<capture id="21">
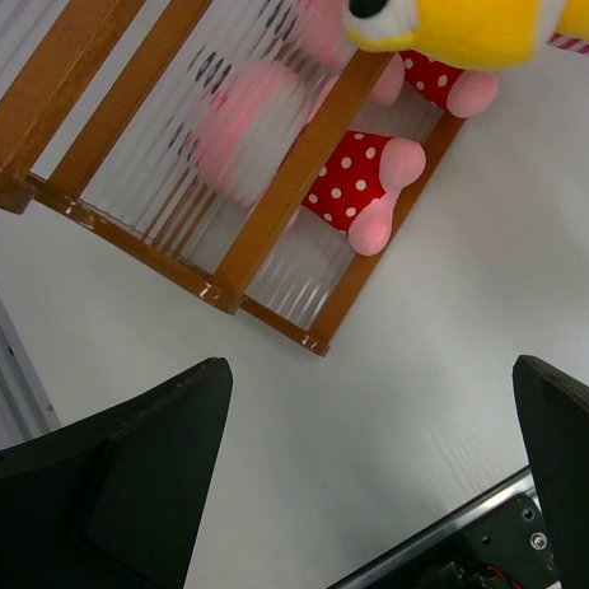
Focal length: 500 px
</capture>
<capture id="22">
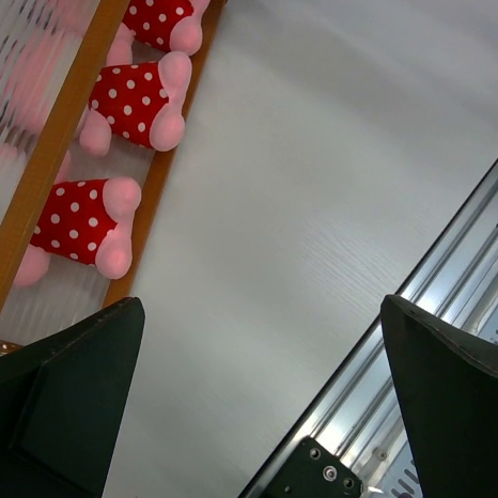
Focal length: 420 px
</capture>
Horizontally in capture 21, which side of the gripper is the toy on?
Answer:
right
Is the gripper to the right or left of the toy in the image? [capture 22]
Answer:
right
